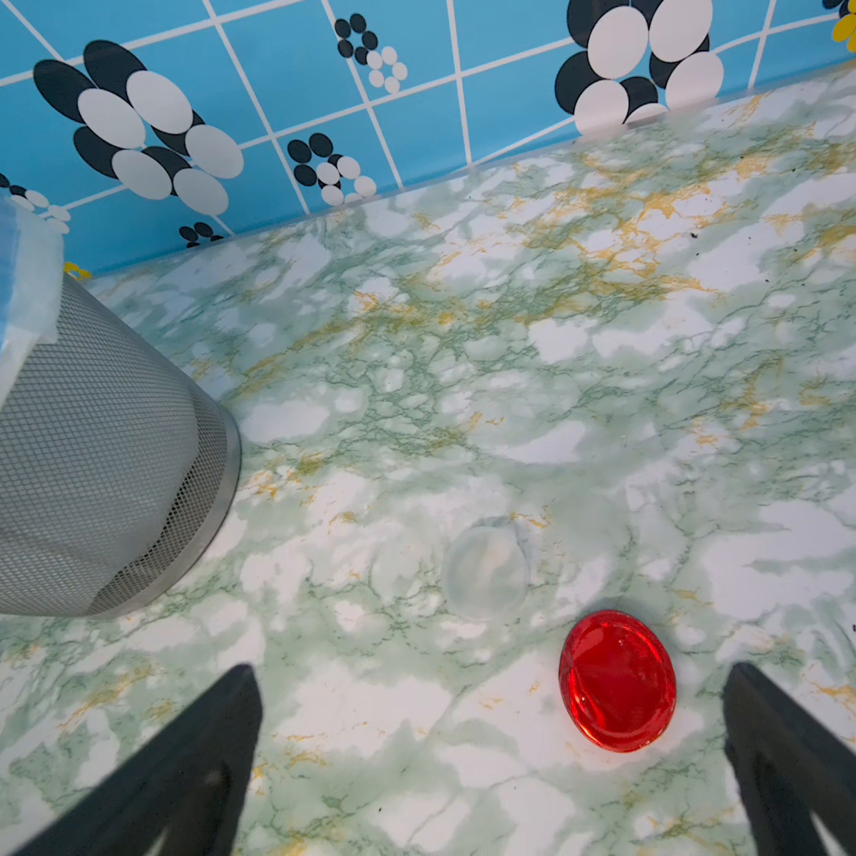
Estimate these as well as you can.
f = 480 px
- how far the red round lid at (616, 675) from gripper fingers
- 197 millimeters away.
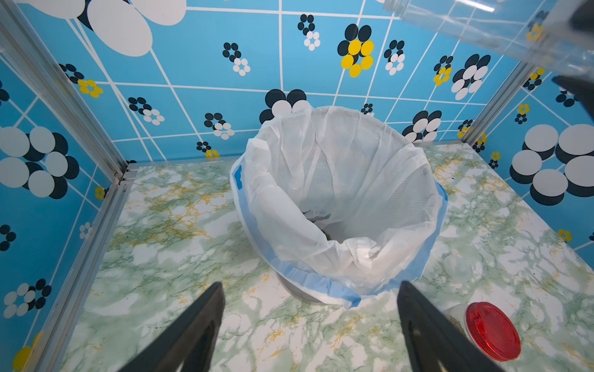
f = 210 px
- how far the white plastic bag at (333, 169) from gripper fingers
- 333 millimeters away.
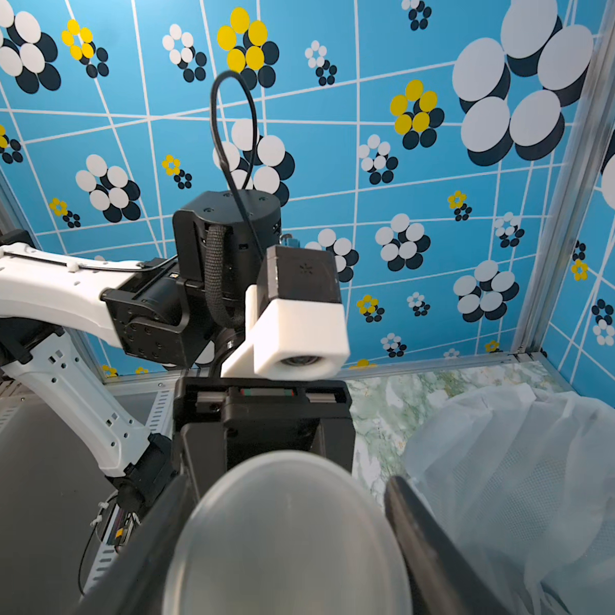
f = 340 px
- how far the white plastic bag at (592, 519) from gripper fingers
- 413 millimeters away.
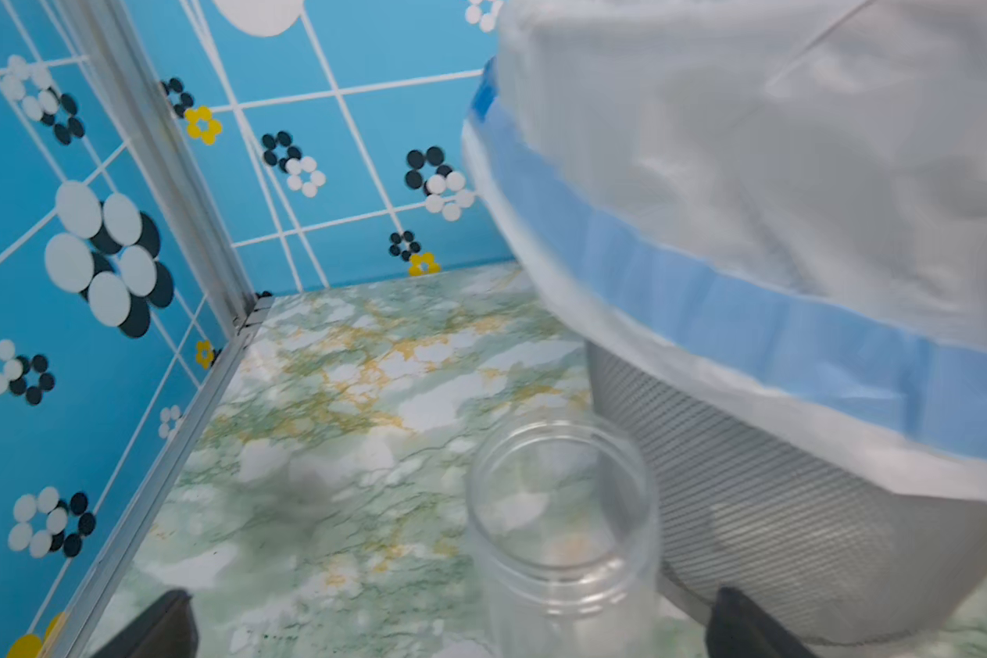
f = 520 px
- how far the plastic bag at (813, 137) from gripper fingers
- 115 millimeters away.
